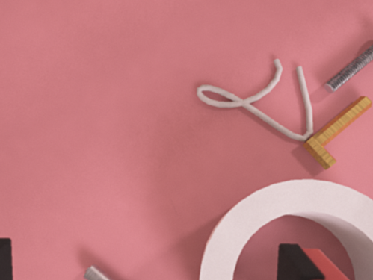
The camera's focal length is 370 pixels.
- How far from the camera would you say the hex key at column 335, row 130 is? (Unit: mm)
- 231 mm
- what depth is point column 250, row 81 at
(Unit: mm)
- 250 mm
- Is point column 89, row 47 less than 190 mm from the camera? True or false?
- false
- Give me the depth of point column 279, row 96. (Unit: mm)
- 247 mm
